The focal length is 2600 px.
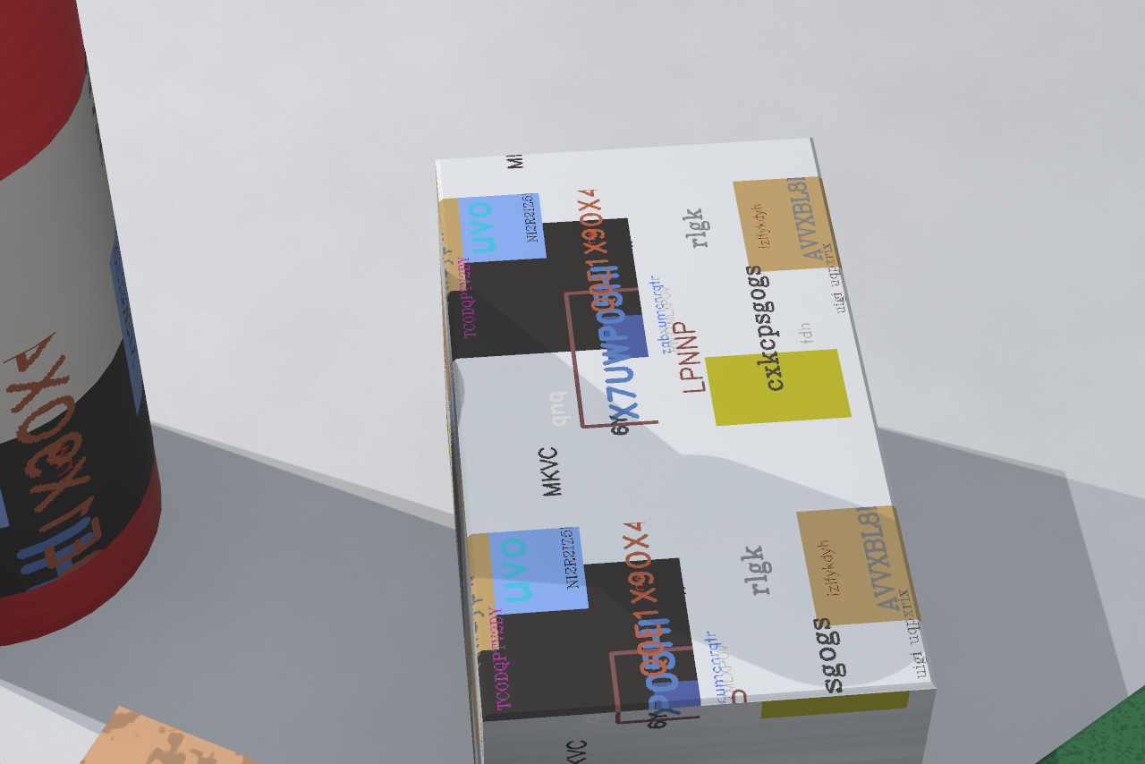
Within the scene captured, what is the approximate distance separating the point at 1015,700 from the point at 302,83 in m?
0.23

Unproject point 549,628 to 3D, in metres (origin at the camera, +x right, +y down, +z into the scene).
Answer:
(-0.004, 0.039, 0.411)

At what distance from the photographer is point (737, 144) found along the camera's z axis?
1.591 ft

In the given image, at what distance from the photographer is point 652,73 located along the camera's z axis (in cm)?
61.2

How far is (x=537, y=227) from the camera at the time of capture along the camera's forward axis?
0.47 m

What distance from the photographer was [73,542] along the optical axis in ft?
1.61

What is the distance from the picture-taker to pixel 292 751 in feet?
1.59

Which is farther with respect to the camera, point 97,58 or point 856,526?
point 97,58

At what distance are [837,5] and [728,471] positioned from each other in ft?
0.74

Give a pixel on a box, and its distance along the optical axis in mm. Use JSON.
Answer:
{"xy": [669, 466], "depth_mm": 433}

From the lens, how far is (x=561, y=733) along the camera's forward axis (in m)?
0.40

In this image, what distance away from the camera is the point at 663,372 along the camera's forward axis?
0.45 m

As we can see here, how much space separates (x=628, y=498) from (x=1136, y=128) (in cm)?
22.5

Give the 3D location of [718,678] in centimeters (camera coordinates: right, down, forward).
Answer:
(2.3, 4.6, 40.5)

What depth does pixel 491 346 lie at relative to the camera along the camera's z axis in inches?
17.74

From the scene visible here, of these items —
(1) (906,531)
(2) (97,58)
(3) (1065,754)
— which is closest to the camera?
(3) (1065,754)

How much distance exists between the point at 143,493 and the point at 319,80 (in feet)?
0.46
